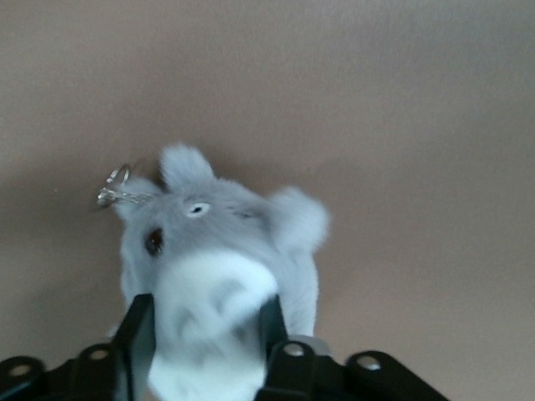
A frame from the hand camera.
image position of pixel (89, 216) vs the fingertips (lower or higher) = Higher.
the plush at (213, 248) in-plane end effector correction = 0.1 inches to the right and 1.2 inches up.
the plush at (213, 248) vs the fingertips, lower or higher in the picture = Higher.
